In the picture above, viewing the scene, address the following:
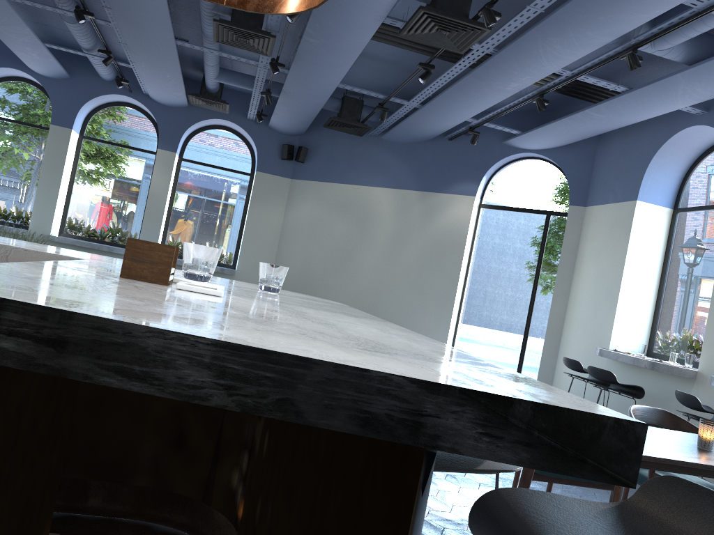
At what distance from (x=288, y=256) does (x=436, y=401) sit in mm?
9230

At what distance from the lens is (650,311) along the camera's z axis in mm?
6925

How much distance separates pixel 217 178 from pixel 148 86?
6.76 ft

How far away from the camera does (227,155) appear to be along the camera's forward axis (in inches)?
419

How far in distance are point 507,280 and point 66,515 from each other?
6.75 meters

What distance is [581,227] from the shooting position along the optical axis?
7807mm

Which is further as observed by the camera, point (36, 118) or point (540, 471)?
point (36, 118)

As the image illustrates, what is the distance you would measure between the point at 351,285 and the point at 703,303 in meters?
4.83

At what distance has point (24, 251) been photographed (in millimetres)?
2015

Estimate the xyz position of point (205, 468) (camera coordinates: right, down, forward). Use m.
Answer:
(-0.65, 0.86, 2.64)

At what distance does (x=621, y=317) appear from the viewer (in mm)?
6848

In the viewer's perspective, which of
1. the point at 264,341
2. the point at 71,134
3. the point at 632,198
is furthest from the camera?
the point at 71,134

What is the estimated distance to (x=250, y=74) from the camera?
30.0 feet

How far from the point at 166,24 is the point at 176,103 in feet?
11.1

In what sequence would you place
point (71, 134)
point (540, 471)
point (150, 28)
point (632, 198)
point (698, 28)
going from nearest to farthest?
point (540, 471), point (698, 28), point (150, 28), point (632, 198), point (71, 134)

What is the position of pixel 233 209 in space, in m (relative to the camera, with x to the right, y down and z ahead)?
(-2.12, -1.01, 10.67)

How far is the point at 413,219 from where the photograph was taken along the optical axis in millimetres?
9068

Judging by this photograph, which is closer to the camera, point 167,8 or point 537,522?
point 537,522

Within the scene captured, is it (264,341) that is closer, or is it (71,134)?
(264,341)

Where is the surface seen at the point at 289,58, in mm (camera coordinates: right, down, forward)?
(-879, -2738, 8081)

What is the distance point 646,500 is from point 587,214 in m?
7.00

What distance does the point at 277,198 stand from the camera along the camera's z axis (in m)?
10.3

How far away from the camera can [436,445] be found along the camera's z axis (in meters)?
0.76
